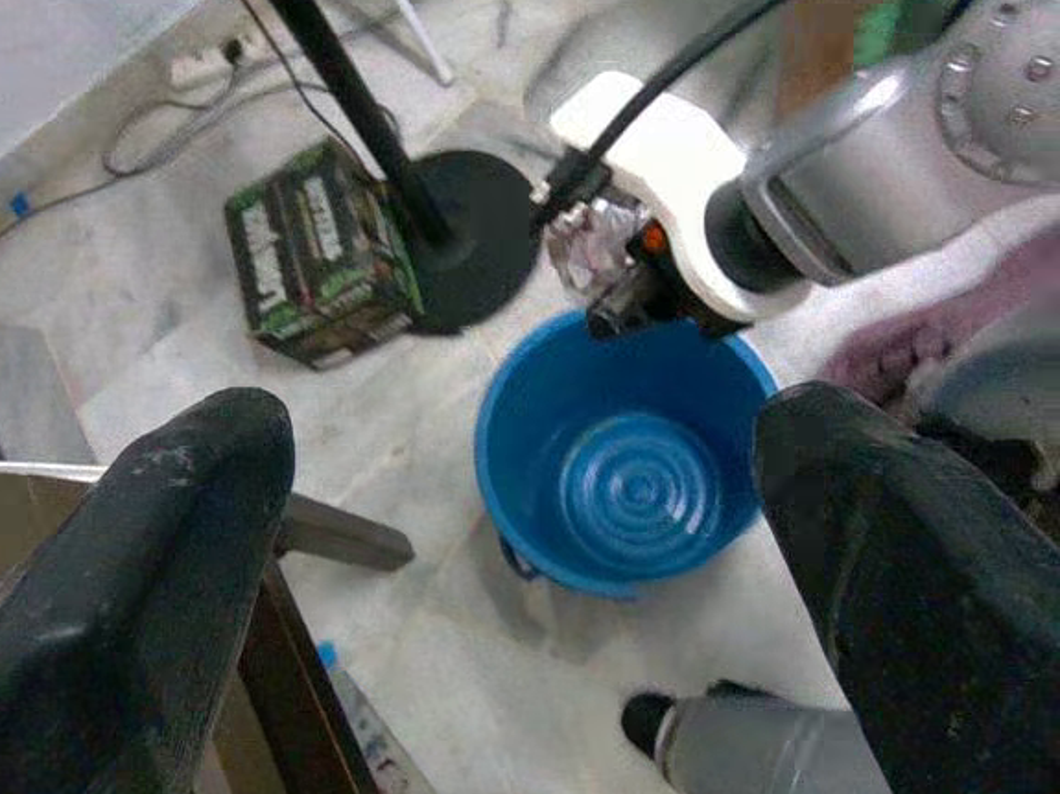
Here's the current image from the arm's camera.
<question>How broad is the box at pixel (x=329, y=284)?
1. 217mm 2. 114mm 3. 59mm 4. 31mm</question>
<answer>1.</answer>
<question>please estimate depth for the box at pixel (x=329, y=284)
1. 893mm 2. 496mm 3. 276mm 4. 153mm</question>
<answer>1.</answer>
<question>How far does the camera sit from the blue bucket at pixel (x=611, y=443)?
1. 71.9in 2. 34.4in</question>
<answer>2.</answer>
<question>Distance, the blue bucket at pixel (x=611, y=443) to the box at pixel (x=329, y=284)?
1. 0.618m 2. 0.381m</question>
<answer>2.</answer>
